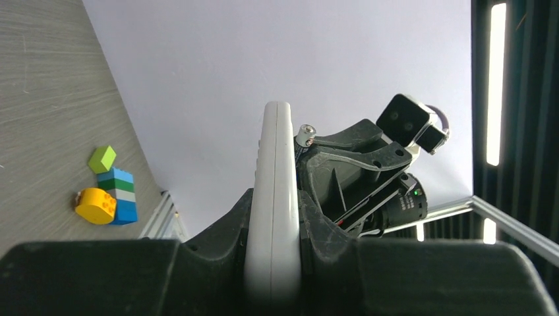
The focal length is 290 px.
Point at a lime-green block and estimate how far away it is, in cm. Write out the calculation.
Pixel: (101, 160)
Edge pixels: (95, 173), (109, 146)
Size in the image = √((109 - 95)² + (173 - 146)²) = 30 px
Real size ≈ 5.5 cm
Depth = focal length × real size / size in the image = 290 × 5.5 / 30 = 53.2 cm
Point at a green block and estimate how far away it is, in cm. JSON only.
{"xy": [113, 184], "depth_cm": 51.0}
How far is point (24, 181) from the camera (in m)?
0.36
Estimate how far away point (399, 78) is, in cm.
78.6
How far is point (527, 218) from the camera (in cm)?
222.0
